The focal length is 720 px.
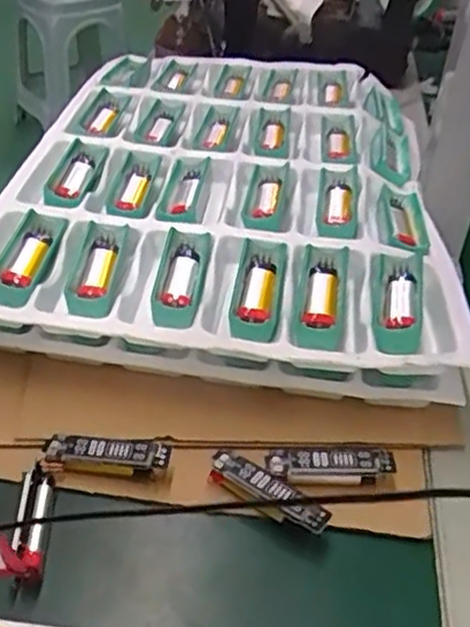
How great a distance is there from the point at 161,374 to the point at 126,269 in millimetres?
77

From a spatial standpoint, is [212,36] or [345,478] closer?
[345,478]

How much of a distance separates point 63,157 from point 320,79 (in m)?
0.284

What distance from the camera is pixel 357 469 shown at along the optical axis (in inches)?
15.44

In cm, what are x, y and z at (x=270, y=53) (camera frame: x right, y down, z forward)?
(3.9, -29.1, 82.1)

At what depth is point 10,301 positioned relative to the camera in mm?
421

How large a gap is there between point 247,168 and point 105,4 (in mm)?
1706

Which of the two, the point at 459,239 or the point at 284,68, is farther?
the point at 284,68

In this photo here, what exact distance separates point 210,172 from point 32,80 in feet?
6.065

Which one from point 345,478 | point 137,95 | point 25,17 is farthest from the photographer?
point 25,17

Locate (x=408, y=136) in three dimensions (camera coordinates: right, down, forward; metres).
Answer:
(0.157, -0.161, 0.669)

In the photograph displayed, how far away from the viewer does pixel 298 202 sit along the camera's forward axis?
1.809 feet

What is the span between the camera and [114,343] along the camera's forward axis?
1.431 ft

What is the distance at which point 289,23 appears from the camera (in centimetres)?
80.9

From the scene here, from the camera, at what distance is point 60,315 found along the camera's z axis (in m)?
0.411

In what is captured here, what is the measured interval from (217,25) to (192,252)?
1.485 ft

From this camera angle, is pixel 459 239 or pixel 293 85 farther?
pixel 293 85

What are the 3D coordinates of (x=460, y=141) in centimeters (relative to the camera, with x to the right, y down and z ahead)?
(18.3, -13.9, 60.0)

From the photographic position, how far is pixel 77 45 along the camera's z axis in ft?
7.663

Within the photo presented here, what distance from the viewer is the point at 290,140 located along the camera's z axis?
0.640m

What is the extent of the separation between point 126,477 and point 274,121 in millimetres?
373

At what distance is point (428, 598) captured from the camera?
1.181 ft

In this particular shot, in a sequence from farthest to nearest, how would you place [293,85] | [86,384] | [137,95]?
1. [293,85]
2. [137,95]
3. [86,384]
